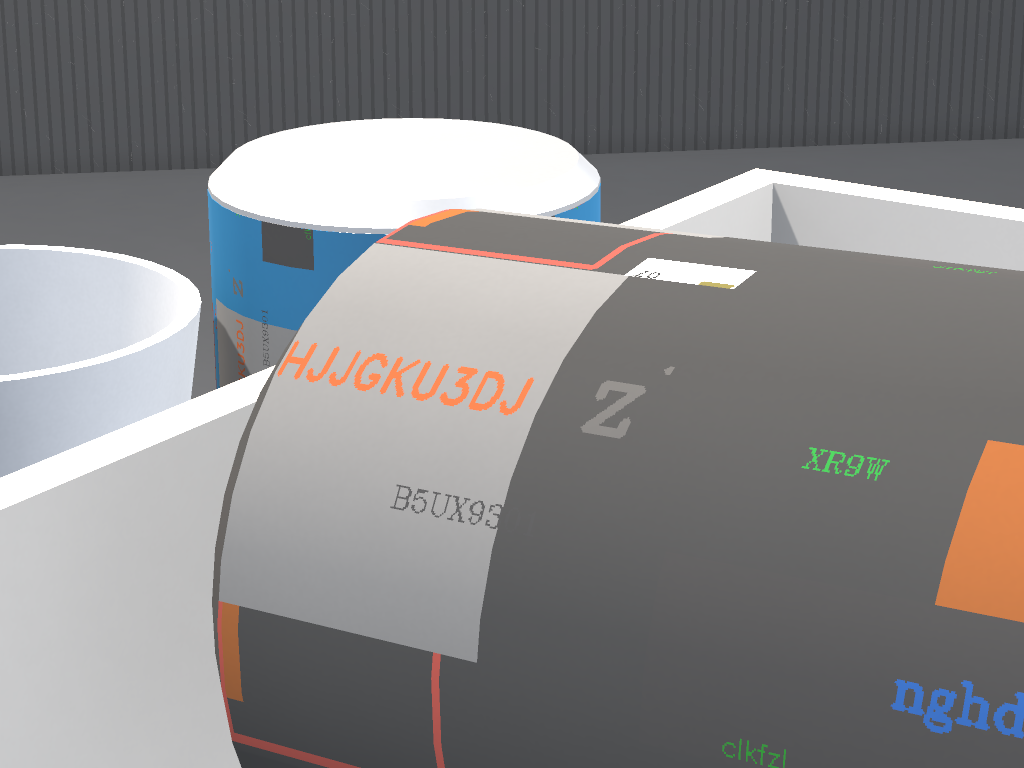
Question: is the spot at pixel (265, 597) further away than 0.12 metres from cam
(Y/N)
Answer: Y

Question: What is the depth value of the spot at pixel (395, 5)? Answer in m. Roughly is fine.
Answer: 3.73

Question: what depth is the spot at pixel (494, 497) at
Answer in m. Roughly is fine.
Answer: 0.24

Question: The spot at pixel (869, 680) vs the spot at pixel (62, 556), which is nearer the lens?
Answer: spot at pixel (869, 680)

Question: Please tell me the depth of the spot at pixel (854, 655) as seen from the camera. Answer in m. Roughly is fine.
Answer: 0.22

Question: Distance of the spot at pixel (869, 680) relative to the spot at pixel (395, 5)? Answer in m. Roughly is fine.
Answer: 3.57

